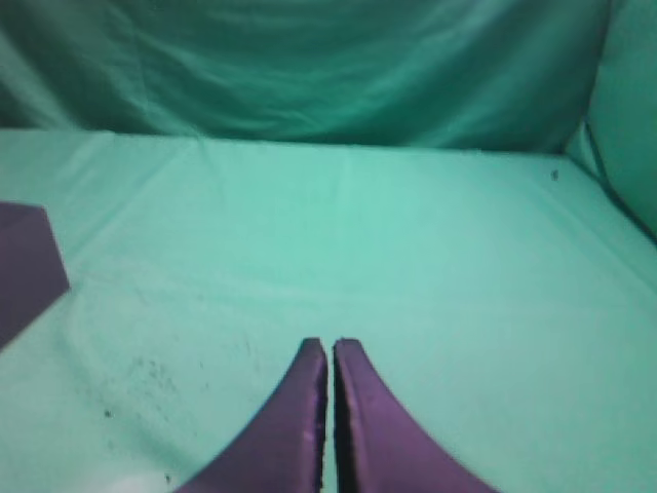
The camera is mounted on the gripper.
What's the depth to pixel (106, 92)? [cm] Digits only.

74.0

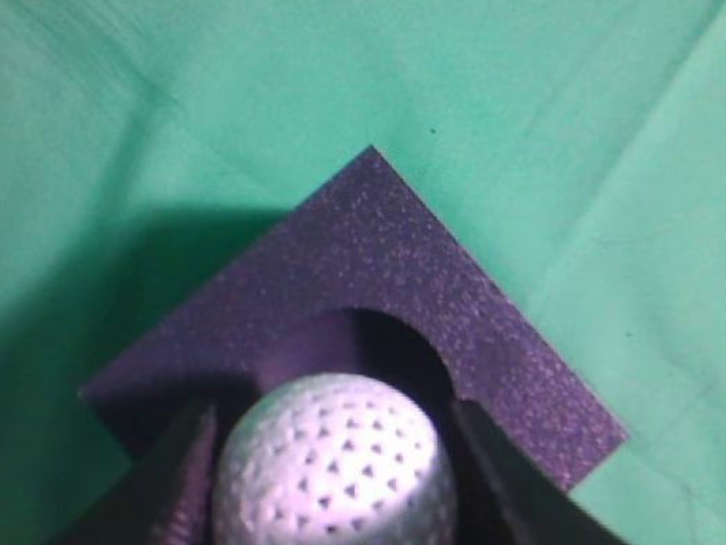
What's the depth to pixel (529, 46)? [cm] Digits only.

23.9

